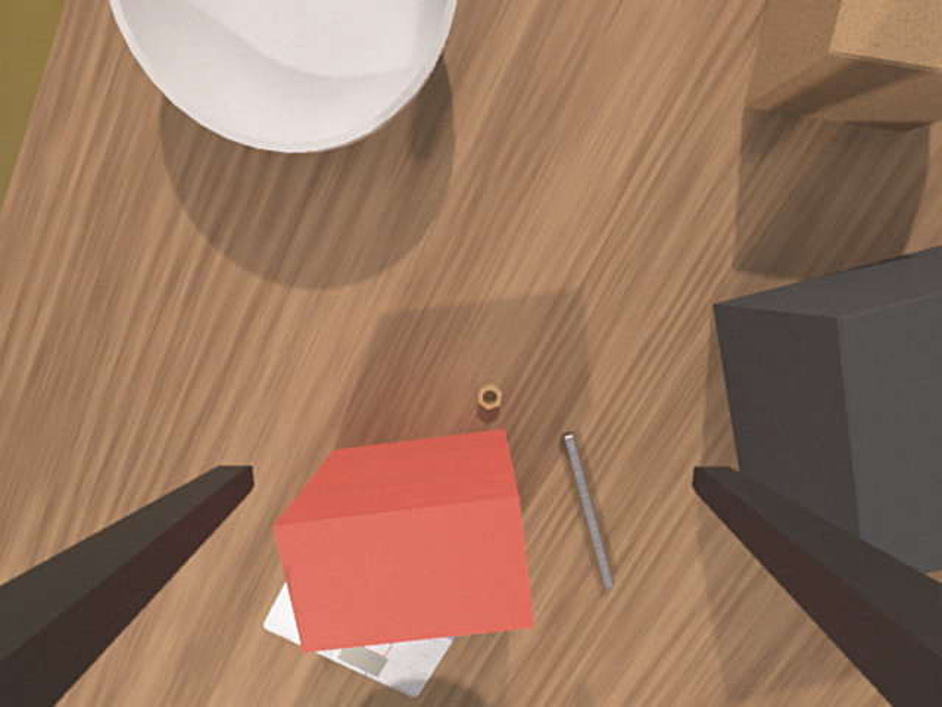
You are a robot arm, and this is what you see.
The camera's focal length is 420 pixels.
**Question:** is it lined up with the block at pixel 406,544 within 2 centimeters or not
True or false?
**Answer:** false

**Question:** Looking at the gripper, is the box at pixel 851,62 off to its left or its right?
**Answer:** right

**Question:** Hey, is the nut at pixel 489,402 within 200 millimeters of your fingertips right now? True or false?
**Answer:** true

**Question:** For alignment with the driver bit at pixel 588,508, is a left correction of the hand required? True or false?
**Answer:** false

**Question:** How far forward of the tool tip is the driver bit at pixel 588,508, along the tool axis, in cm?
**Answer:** 7.8 centimeters

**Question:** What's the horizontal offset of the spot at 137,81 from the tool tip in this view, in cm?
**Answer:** 13.2 centimeters left

